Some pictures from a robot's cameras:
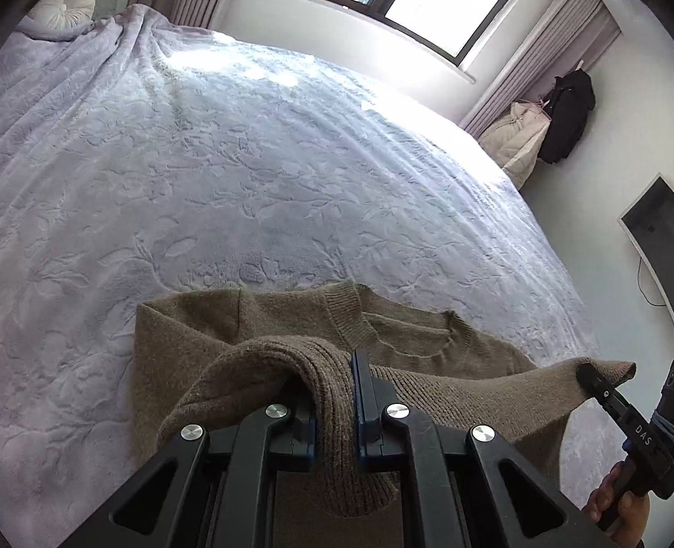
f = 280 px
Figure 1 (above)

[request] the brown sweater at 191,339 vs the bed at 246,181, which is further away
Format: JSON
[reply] {"answer": "bed"}
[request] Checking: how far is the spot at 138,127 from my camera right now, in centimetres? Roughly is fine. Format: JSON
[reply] {"answer_cm": 29}
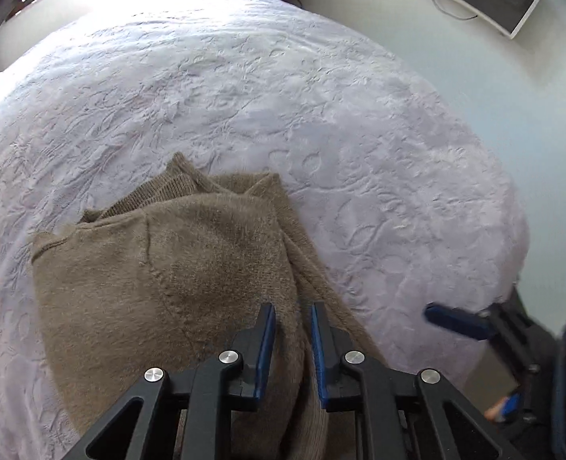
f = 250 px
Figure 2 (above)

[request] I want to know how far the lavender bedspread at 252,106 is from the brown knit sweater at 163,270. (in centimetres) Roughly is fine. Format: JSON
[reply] {"answer_cm": 25}
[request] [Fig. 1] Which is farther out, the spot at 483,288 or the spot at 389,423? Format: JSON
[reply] {"answer": "spot at 483,288"}
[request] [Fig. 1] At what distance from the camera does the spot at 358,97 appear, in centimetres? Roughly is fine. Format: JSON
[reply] {"answer_cm": 72}
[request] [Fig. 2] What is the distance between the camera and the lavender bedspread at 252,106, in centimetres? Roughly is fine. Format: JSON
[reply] {"answer_cm": 29}
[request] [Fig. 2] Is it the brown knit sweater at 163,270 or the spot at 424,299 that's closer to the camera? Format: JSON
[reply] {"answer": "brown knit sweater at 163,270"}
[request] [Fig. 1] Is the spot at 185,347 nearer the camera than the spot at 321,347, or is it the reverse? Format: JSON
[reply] {"answer": "spot at 321,347"}
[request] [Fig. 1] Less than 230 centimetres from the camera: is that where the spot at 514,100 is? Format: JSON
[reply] {"answer": true}
